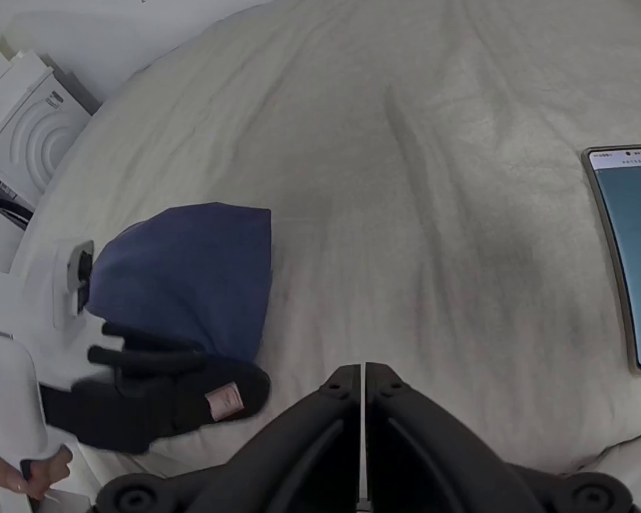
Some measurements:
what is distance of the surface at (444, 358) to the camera Looks like 17.7 cm.
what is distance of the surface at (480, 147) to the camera Looks like 22.7 cm.
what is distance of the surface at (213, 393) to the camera Looks like 16.3 cm.
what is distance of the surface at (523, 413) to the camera Looks like 14.3 cm.
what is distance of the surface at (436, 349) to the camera Looks like 18.2 cm.
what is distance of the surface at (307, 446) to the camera Looks like 6.8 cm.
